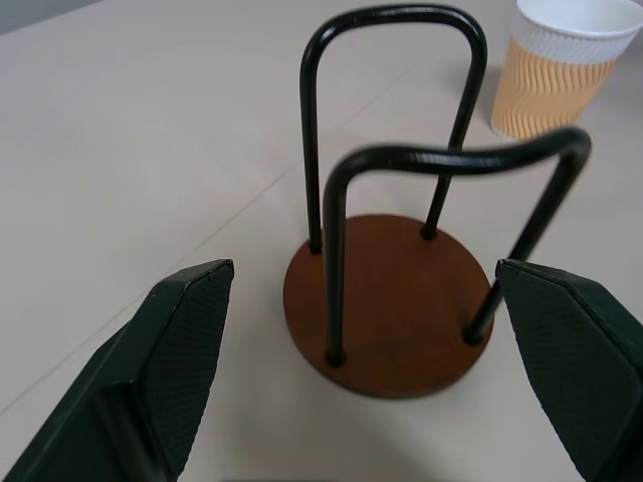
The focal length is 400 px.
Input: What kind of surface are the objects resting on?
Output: The objects are resting on a plain, light-colored surface with a thin seam running across it.
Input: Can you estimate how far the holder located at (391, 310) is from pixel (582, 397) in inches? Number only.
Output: 5
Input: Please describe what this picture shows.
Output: The picture shows a holder with a round brown base and two black bent-rod loops standing between two dark gripper fingers, with a paper cup in the upper right corner.
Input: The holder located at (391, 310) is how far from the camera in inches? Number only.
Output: 8
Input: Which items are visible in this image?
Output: The visible items are a holder with a round brown base and black rod loops, a white and tan ribbed paper cup, and two dark gripper fingers.
